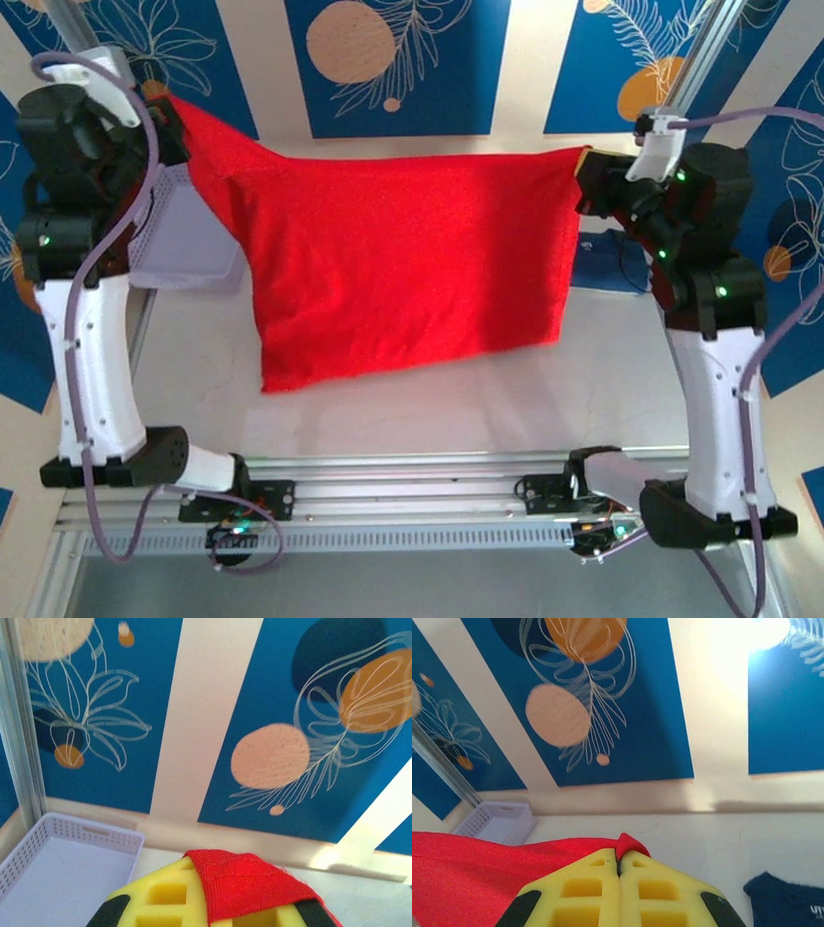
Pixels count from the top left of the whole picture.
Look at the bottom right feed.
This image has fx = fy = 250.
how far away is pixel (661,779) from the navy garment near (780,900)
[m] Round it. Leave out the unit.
0.36
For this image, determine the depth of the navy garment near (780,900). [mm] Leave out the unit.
452
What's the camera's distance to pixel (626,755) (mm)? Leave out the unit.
653
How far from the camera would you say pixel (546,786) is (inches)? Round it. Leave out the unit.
32
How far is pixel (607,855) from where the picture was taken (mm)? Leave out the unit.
84
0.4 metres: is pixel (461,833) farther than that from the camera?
yes
